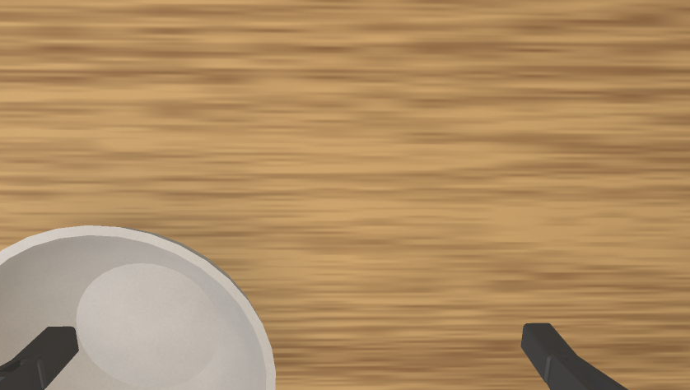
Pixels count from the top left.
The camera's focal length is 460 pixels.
depth at the point at (158, 249): 6 inches
distance from camera to the bowl at (130, 313): 7 inches
the point at (389, 106) depth (from camera): 6 inches
camera depth of the point at (431, 117): 6 inches
the point at (86, 229) or the point at (184, 195) farther away: the point at (184, 195)
